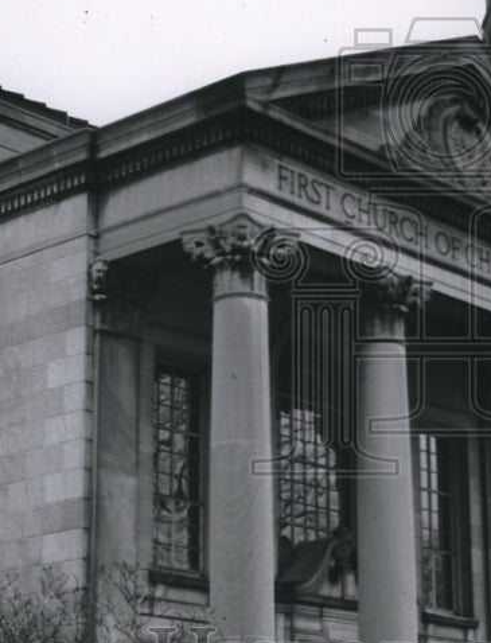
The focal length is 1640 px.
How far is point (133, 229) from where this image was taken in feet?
82.6

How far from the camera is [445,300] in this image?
28.2 meters

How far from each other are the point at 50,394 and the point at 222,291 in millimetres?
3565

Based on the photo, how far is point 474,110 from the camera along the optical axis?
29.2m

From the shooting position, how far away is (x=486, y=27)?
43.0 metres

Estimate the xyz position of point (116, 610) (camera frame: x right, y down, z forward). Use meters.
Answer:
(-1.91, 4.28, 24.51)

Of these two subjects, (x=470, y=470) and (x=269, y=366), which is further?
(x=470, y=470)

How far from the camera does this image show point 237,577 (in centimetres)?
2263

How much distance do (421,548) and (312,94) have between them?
1061 centimetres

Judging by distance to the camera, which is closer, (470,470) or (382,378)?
(382,378)

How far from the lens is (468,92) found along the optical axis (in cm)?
2898

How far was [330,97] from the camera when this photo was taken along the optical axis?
25911mm

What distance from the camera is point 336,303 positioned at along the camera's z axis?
26.9 meters

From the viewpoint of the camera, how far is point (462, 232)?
28.5m

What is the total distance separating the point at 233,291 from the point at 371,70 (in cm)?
531

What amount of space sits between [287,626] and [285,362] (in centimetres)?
459

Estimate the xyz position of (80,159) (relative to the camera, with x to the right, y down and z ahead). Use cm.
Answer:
(-260, -255, 2577)

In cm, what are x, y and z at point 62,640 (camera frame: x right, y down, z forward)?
(-255, 445, 2307)

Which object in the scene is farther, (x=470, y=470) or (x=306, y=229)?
(x=470, y=470)

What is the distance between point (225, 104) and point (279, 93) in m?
1.41

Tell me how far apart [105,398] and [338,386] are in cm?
548
